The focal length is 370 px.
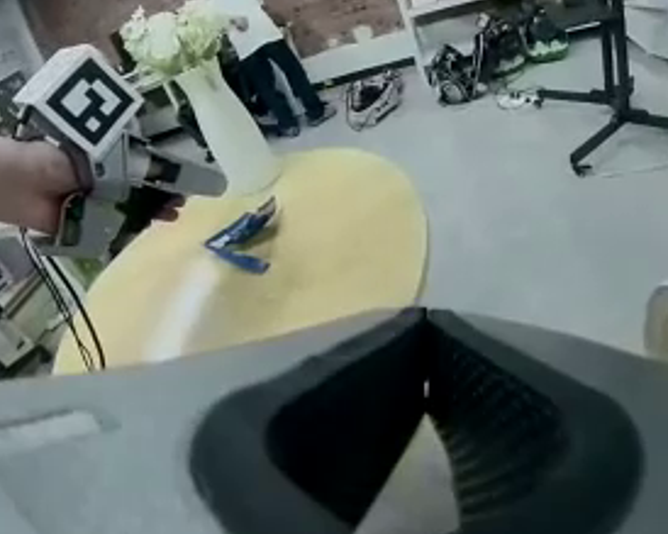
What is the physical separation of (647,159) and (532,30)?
5.053 ft

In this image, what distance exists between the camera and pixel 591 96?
4.635ft

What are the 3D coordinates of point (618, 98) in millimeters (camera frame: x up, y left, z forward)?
(672, -1256, 1205)

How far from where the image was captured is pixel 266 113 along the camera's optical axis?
2863 millimetres

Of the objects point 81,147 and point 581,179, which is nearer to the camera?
point 81,147

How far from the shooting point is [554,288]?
106.1 cm

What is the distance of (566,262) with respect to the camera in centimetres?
109.1

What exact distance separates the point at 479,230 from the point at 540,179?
1.239 feet

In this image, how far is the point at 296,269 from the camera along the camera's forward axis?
1.567 ft

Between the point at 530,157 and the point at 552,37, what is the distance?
132.6cm

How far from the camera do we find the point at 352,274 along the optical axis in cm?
43.1

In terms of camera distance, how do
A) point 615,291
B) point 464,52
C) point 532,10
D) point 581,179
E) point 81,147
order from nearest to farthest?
point 81,147, point 615,291, point 581,179, point 532,10, point 464,52

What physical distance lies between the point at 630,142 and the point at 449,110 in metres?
1.165

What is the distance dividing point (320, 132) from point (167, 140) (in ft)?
8.049

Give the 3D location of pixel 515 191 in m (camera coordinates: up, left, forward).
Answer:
(0.284, -0.754, 1.408)

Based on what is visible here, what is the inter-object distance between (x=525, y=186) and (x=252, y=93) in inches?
86.43

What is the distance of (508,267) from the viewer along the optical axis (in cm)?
120.1

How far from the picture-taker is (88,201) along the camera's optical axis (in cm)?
29.5

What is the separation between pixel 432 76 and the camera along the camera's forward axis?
82.48 inches

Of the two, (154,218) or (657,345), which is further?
(657,345)

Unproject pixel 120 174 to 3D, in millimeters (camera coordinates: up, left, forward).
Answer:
(64, 177, 292)

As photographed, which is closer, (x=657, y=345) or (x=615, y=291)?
(x=657, y=345)

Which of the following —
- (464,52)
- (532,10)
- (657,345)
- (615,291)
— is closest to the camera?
(657,345)
